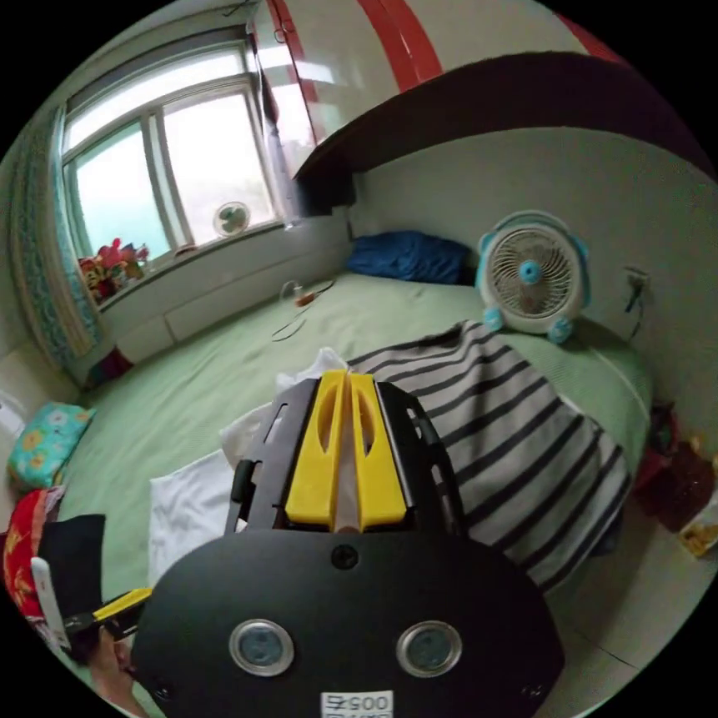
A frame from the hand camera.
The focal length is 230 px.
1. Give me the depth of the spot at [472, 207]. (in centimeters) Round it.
111 centimeters
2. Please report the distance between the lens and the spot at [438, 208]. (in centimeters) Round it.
129 centimeters
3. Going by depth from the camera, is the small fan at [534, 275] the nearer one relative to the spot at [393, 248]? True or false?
True
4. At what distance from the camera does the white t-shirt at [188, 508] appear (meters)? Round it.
0.36 meters
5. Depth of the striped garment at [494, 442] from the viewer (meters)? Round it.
0.28 meters
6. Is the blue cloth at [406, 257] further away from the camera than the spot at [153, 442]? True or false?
True
